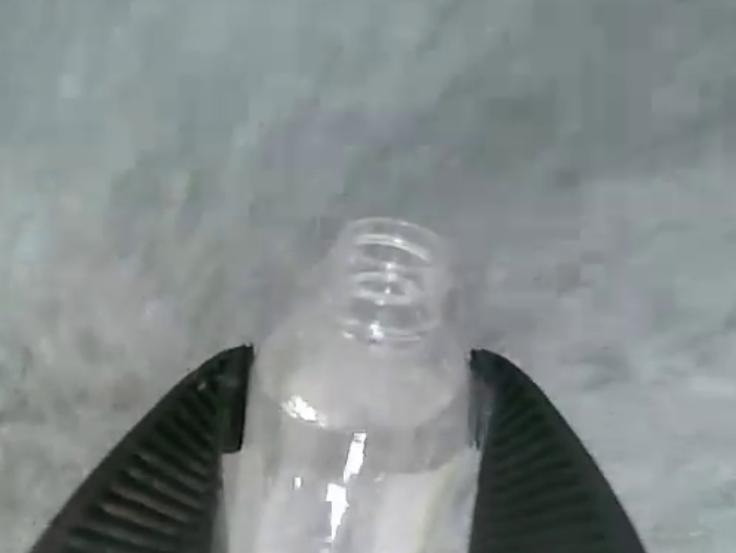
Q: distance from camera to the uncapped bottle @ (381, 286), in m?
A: 0.149 m
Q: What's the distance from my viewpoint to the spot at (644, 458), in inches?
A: 7.4 in
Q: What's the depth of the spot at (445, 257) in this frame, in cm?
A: 16.1 cm
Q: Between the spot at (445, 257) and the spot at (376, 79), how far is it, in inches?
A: 1.8 in
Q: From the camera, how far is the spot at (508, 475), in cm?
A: 10.0 cm
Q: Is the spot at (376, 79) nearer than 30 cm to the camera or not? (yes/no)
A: yes
